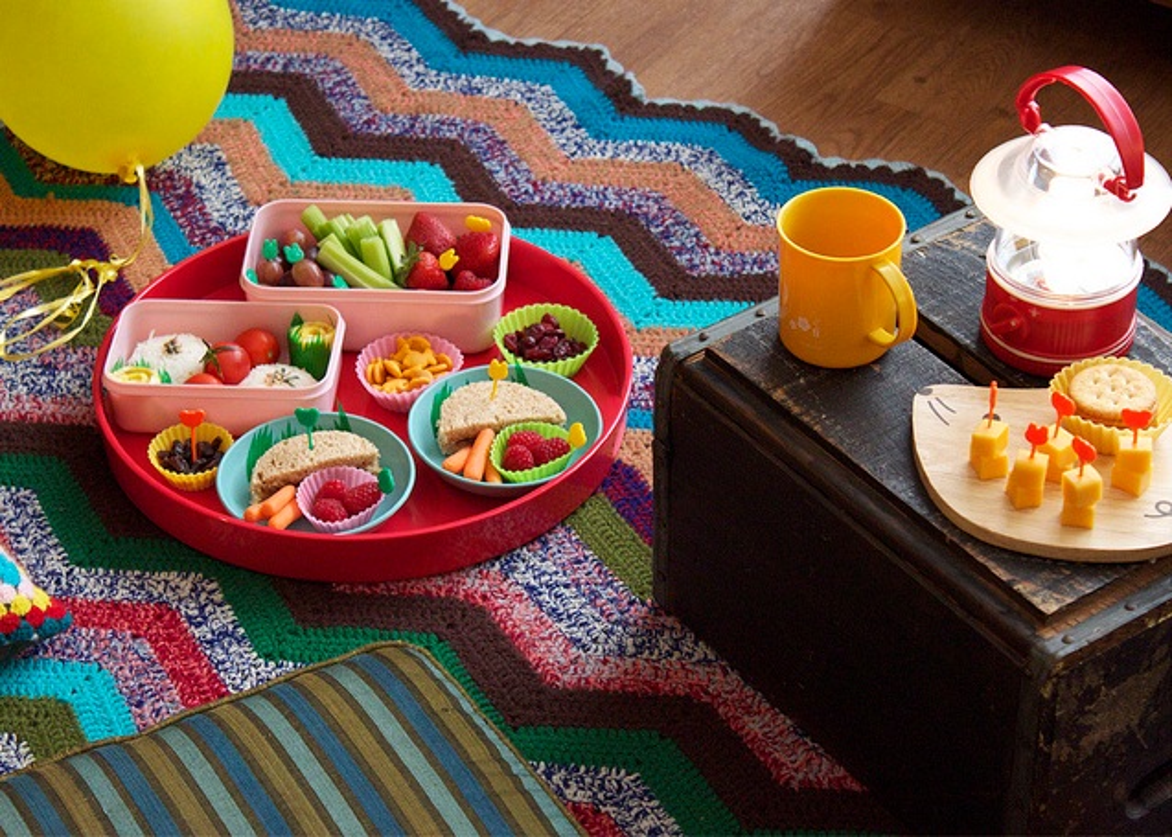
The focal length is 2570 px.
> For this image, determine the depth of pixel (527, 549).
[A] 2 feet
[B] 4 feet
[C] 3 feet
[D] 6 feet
[D] 6 feet
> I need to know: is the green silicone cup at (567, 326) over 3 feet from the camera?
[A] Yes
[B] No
[A] Yes
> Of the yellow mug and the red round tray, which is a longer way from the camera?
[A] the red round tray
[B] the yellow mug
[A] the red round tray
